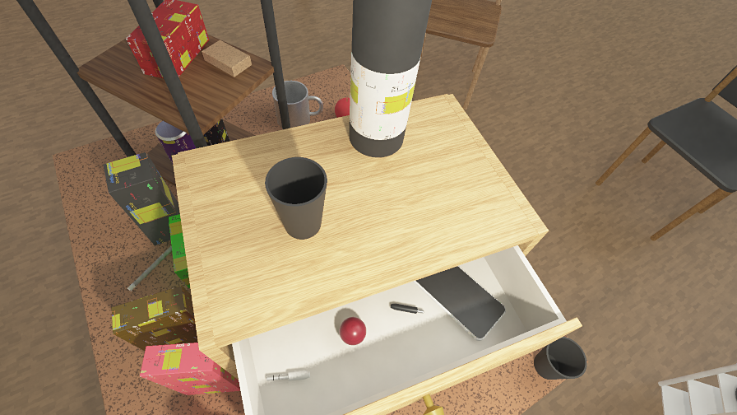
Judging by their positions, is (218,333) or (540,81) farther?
(540,81)

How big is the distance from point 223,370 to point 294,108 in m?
0.612

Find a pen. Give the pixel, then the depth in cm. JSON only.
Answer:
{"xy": [150, 268], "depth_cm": 76.7}

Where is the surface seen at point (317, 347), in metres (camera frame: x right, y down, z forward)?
(-0.075, 0.206, 0.564)

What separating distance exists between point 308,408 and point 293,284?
0.183 metres

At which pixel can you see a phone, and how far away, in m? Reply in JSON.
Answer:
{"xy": [463, 300], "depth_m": 0.609}

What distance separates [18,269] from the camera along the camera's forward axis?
1.653 meters

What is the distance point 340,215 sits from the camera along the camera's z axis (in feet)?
1.749

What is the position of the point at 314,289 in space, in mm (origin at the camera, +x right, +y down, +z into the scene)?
(-66, 101, 473)

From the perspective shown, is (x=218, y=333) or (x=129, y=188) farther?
(x=129, y=188)

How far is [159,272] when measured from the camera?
77.3cm

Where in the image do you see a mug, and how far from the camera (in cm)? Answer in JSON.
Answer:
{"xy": [298, 109], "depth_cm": 94.7}

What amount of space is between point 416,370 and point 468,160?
12.73 inches

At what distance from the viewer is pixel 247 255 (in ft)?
1.612

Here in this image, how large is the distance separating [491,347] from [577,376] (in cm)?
26.7

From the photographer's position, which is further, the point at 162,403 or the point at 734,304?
the point at 734,304

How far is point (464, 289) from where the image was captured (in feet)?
2.032

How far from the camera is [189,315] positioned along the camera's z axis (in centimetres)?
58.4

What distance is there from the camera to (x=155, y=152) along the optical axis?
922 millimetres

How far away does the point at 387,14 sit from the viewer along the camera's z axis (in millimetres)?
402

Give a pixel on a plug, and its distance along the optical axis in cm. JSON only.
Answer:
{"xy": [290, 375], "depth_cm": 53.0}
